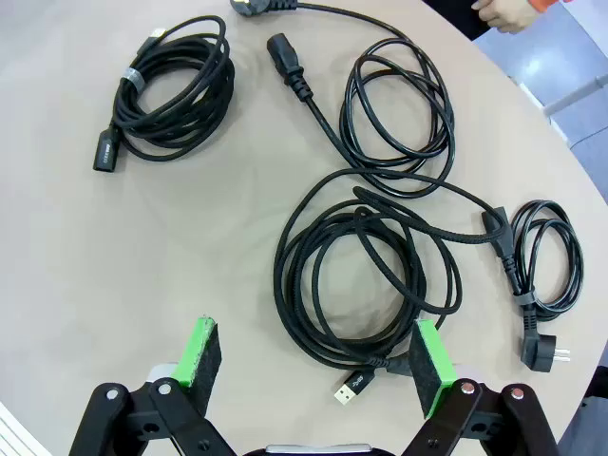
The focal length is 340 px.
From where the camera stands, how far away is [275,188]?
261mm

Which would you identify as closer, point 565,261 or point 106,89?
point 106,89

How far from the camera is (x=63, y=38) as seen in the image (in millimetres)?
241

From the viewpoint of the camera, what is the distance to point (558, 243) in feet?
1.012

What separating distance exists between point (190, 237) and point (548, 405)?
0.412m

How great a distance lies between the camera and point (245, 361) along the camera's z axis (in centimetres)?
24.2

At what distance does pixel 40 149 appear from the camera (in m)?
0.229

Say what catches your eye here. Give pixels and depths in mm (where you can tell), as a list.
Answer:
- tied coil [176, 85]
- braided coil [361, 275]: 265 mm
- small banded coil [546, 267]: 302 mm
- loose power cord [399, 124]

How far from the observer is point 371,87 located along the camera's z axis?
286 mm

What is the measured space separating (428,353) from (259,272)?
161 millimetres

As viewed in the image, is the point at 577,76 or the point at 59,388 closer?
the point at 59,388

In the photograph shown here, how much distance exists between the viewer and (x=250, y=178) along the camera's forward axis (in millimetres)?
258

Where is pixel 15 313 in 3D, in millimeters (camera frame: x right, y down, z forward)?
(-242, 63, 210)

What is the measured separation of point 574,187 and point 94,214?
499mm

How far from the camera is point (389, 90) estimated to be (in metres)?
0.289

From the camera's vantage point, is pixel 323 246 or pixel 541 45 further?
pixel 541 45

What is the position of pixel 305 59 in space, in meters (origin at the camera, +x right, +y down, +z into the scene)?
(0.001, -0.157, 0.278)

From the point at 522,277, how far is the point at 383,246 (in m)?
0.147
